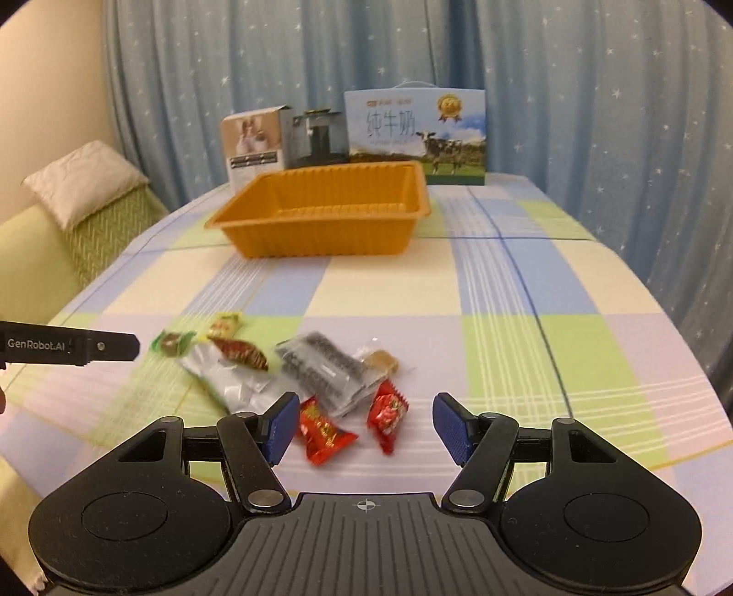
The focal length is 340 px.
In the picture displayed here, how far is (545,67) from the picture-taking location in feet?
1.875

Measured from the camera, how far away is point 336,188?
52.8cm

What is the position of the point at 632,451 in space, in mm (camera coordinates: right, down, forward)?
(181, 91, 166)

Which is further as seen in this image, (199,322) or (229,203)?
(229,203)

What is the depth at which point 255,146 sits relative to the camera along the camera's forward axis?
63.7 cm

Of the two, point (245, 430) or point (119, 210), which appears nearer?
point (245, 430)

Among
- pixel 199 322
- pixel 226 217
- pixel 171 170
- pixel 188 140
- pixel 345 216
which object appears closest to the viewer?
pixel 199 322

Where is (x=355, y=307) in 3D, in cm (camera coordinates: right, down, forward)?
(-0.9, -0.9, 32.9)

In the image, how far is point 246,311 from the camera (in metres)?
0.337

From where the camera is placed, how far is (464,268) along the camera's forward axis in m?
0.375

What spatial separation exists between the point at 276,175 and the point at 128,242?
0.931 meters

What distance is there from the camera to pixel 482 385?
237 millimetres

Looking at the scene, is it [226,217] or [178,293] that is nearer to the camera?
[178,293]

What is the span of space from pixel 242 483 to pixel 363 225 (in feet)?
1.108

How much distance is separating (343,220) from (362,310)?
105mm

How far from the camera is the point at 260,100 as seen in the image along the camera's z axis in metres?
0.920

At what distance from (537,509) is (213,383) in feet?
0.739

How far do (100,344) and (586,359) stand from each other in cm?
34.9

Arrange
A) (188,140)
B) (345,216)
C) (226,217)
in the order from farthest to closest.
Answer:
(188,140) → (226,217) → (345,216)

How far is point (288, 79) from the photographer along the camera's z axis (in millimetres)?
840

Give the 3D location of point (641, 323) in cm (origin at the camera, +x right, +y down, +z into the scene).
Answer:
(28.2, 0.7, 26.7)

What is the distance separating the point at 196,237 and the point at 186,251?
0.051 metres

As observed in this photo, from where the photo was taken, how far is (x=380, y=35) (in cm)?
72.0
